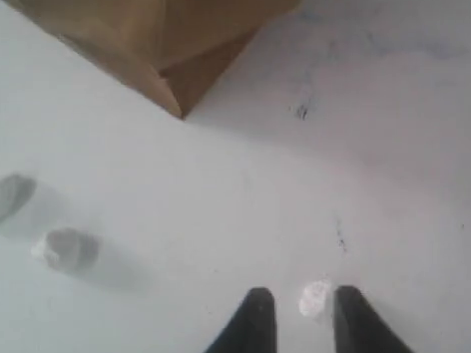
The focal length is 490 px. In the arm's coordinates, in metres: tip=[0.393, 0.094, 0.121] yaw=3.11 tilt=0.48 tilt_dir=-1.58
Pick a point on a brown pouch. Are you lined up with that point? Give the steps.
Brown pouch: at (167, 34)
Spot straight below the gripper: (296, 295)
Error right in the picture ≈ -0.051 m
Error up in the picture ≈ 0.100 m
Picture right, in the arm's axes = (cos(yaw), sin(yaw)) = (cos(3.11), sin(3.11)) = (-1.000, 0.032)
Picture up, in the arm's axes = (-sin(yaw), cos(yaw)) = (-0.032, -1.000)
Move = error right × picture right + error up × picture up = -0.051 × (-1.000, 0.032) + 0.100 × (-0.032, -1.000) = (0.048, -0.102) m
Target = tip + move = (0.393, 0.094) + (0.048, -0.102) = (0.441, -0.008) m
Length of the move = √(0.048² + (-0.102)²) = 0.113 m
Lined up (within 0.02 m)? 0.113 ≥ 0.02, so no
